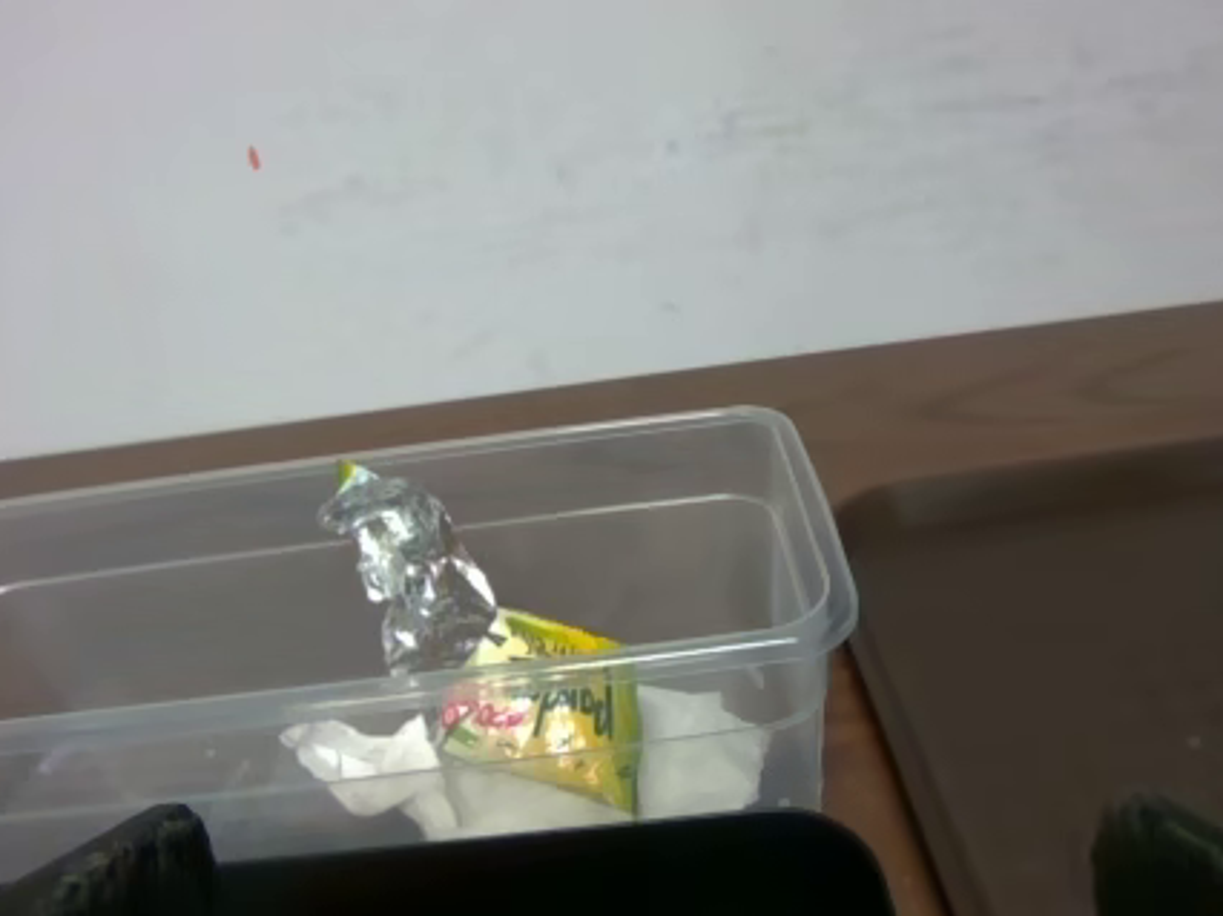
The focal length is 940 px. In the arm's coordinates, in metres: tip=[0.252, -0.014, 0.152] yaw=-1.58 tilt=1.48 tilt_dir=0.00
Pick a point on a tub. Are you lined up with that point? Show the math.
Tub: pixel (78, 661)
Where the gripper would land if it went straight down: below the picture
Error right in the picture ≈ -0.248 m
Error up in the picture ≈ 0.224 m
Picture right, in the arm's axes = (cos(yaw), sin(yaw)) = (cos(-1.58), sin(-1.58)) = (-0.009, -1.000)
Picture up, in the arm's axes = (-sin(yaw), cos(yaw)) = (1.000, -0.009)
Move = error right × picture right + error up × picture up = -0.248 × (-0.009, -1.000) + 0.224 × (1.000, -0.009) = (0.226, 0.246) m
Target = tip + move = (0.252, -0.014) + (0.226, 0.246) = (0.478, 0.232) m
Length of the move = √(0.226² + 0.246²) = 0.334 m
Lined up (within 0.02 m)? 0.334 ≥ 0.02, so no
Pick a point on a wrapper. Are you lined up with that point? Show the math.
Wrapper: pixel (452, 615)
Where the gripper would land if it went straight down: below the picture
Error right in the picture ≈ -0.081 m
Error up in the picture ≈ 0.189 m
Picture right, in the arm's axes = (cos(yaw), sin(yaw)) = (cos(-1.58), sin(-1.58)) = (-0.009, -1.000)
Picture up, in the arm's axes = (-sin(yaw), cos(yaw)) = (1.000, -0.009)
Move = error right × picture right + error up × picture up = -0.081 × (-0.009, -1.000) + 0.189 × (1.000, -0.009) = (0.190, 0.079) m
Target = tip + move = (0.252, -0.014) + (0.190, 0.079) = (0.442, 0.065) m
Length of the move = √(0.190² + 0.079²) = 0.206 m
Lined up (within 0.02 m)? 0.206 ≥ 0.02, so no
